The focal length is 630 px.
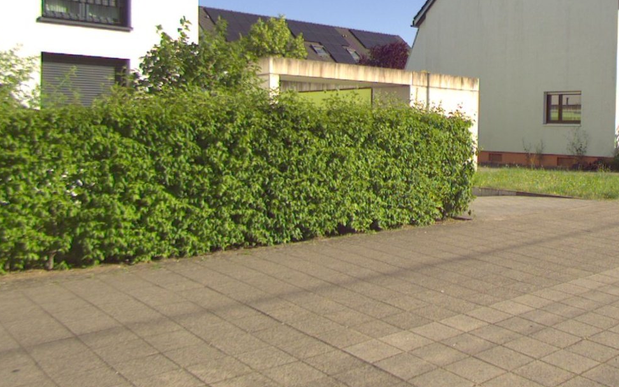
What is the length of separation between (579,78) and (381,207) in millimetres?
17607

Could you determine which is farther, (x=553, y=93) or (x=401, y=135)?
(x=553, y=93)

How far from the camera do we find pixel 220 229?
7.06 metres

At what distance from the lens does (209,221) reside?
22.6 ft

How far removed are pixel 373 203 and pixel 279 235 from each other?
136 centimetres

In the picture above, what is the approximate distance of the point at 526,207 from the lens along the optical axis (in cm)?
1019

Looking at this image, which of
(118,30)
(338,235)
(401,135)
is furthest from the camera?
(118,30)

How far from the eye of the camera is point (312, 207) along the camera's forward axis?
762 cm

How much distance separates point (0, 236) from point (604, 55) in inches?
832

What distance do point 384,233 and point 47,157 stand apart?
12.1 feet

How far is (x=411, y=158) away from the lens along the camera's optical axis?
835 centimetres

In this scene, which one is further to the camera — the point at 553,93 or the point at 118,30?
the point at 553,93

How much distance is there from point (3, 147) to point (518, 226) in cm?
597

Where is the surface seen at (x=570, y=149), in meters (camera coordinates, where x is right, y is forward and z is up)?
(9.98, 23.02, 1.58)

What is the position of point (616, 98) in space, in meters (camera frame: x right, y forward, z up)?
(11.08, 21.35, 3.26)

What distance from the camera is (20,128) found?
6.00 metres

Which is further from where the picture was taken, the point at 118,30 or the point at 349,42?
the point at 349,42

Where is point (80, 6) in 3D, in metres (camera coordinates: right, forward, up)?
(-3.93, 11.58, 3.15)

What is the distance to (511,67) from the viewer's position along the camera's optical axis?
24.9 metres

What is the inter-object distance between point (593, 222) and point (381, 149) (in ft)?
11.1

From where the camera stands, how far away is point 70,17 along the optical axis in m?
11.5

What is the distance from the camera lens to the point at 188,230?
22.5 feet

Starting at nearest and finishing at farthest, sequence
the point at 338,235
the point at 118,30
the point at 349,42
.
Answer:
the point at 338,235
the point at 118,30
the point at 349,42
